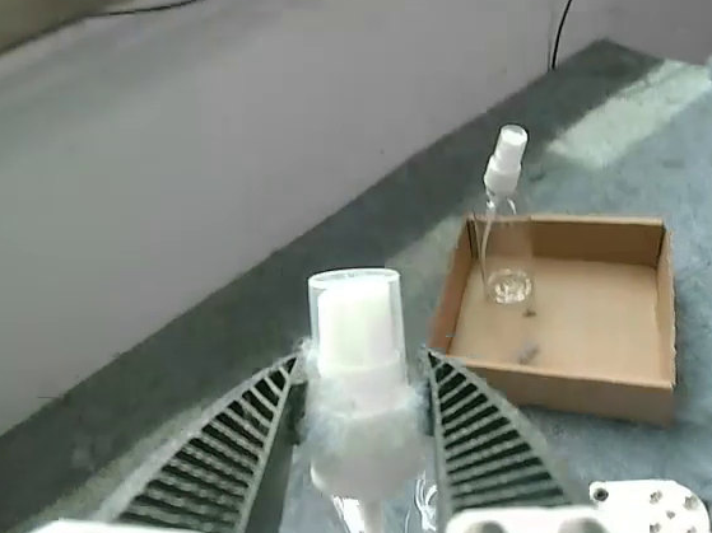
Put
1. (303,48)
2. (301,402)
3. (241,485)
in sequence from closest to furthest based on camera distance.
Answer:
(241,485) → (301,402) → (303,48)

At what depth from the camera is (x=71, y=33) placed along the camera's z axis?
379 mm

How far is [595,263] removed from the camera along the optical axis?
481 mm

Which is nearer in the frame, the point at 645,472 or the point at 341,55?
the point at 645,472

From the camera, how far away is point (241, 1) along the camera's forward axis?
1.512 ft

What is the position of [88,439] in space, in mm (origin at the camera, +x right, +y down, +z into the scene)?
(-223, 144, 475)

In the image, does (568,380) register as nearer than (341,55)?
Yes

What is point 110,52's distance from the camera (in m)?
0.416

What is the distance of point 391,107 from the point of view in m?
0.602

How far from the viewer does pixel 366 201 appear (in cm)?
61.3

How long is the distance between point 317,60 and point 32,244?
0.942 feet

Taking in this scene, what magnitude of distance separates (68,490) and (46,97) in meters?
0.297

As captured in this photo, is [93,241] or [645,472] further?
[93,241]

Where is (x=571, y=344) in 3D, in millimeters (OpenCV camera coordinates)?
(160, 58, 433)

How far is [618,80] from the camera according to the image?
66.9 cm

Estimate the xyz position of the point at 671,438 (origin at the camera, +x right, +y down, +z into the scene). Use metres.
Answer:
(0.199, 0.109, 0.368)

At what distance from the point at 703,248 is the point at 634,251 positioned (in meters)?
0.056

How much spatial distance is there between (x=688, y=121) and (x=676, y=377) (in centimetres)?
31.2

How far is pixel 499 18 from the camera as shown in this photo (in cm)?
64.1

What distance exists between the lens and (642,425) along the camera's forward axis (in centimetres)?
37.8

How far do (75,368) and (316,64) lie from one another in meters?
0.348

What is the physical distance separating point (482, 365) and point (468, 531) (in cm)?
32.3

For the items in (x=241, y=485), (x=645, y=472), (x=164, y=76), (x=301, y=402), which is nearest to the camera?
(x=241, y=485)
